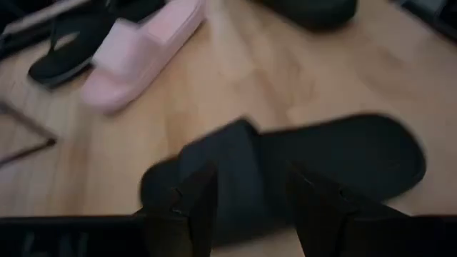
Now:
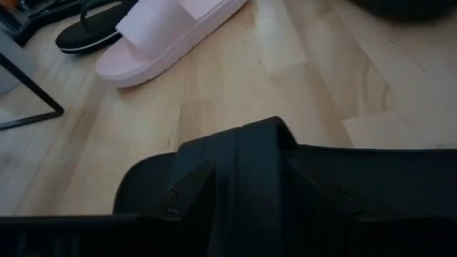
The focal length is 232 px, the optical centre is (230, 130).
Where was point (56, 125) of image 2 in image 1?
[54, 152]
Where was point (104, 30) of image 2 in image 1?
[74, 61]
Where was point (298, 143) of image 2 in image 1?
[260, 133]
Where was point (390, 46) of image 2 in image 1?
[312, 50]
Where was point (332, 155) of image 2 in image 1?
[281, 135]
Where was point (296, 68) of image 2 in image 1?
[249, 75]
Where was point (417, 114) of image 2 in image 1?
[332, 98]
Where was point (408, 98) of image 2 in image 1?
[325, 88]
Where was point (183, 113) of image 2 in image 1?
[168, 123]
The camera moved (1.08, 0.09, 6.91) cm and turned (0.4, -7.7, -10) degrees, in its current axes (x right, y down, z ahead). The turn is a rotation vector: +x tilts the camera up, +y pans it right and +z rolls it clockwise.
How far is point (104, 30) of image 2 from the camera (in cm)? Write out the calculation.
Match in image 1: (74, 61)
Lens distortion: small
With the camera's turn undone = (74, 61) rotated by (-0.4, 7.7, 10) degrees = (129, 46)
Disparity in x = 129 - 104 = 25 px
Pixels from centre = 129 - 230 = -101 px
Depth = (focal length · move right - pixels from centre · move ahead) / disparity = (232 · 1.08 - (-101) · 6.91) / 25 = (250.56 - (-697.91)) / 25 = 948.47 / 25 = 37.9 cm
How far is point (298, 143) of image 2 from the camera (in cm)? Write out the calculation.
Match in image 1: (260, 133)
Lens distortion: small
With the camera's turn undone = (260, 133) rotated by (-0.4, 7.7, 10) degrees = (291, 143)
Disparity in x = 291 - 298 = -7 px, too small to triangulate
Depth ≈ 18.5 cm
